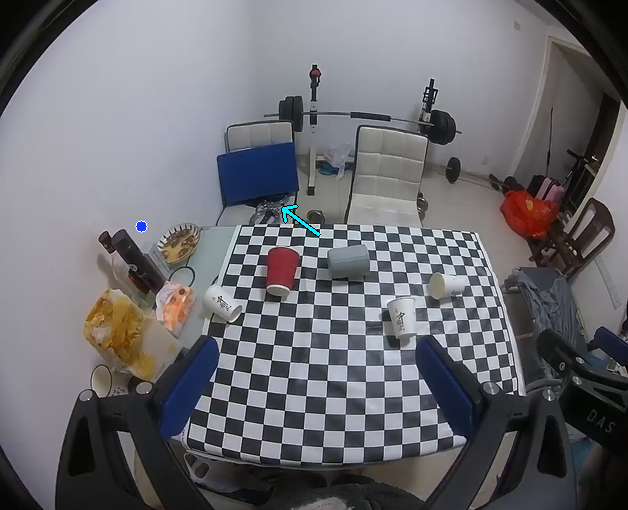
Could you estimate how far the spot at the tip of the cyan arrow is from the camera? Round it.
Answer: 59 in.
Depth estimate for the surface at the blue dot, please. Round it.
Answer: 32 in.
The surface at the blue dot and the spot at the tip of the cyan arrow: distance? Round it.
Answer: 33 in.
